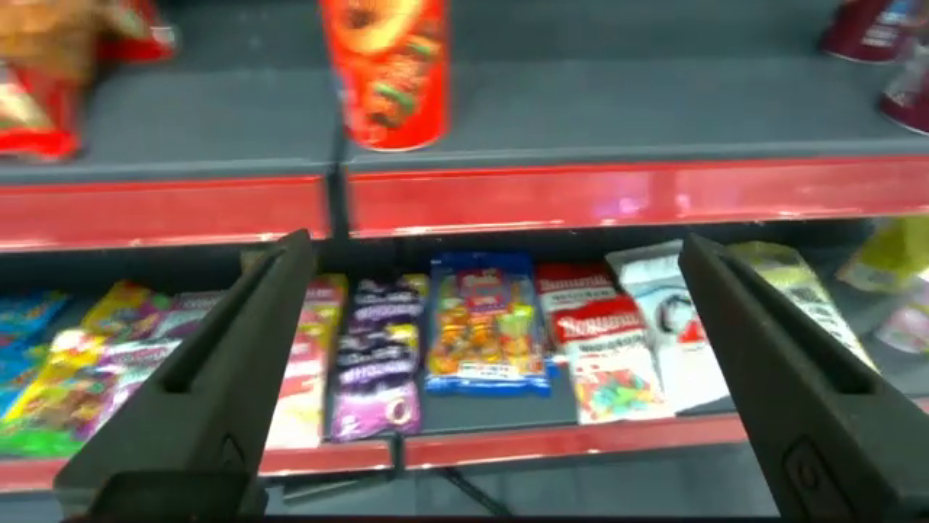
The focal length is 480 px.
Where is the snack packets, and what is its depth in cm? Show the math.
Pixel: (481, 327)
Edge pixels: (429, 322), (542, 324)
Size in pixels = √((542 - 429)² + (324 - 322)²) = 113 px
Real size ≈ 15.6 cm
Distance from the camera = focal length × real size / size in pixels = 480 × 15.6 / 113 = 66.3 cm
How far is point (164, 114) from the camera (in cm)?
32.3
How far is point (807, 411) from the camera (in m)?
0.080
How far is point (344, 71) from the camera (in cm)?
26.2
